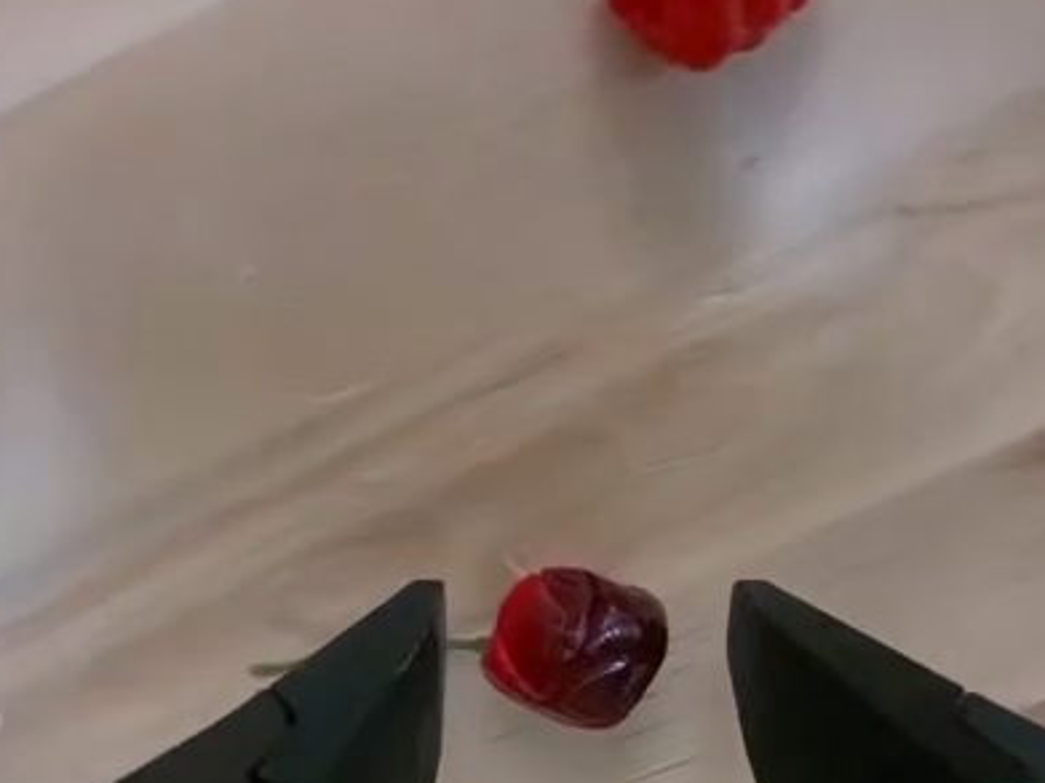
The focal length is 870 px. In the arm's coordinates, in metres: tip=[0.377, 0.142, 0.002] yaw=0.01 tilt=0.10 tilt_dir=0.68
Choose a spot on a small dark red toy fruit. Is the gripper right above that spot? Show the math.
Small dark red toy fruit: pixel (575, 653)
Spot straight below the gripper: (604, 625)
Offset right in the image ≈ -0.004 m
Offset up in the image ≈ -0.003 m
Image right, in the arm's axes = (cos(yaw), sin(yaw)) = (cos(0.01), sin(0.01)) = (1.000, 0.010)
Image up, in the arm's axes = (-sin(yaw), cos(yaw)) = (-0.010, 1.000)
Move = offset right × image right + offset up × image up = -0.004 × (1.000, 0.010) + (-0.003) × (-0.010, 1.000) = (-0.004, -0.003) m
Goal = tip + move = (0.377, 0.142) + (-0.004, -0.003) = (0.373, 0.139) m
Length of the move = √((-0.004)² + (-0.003)²) = 0.005 m
Lined up (within 0.02 m)? 0.005 < 0.02, so yes
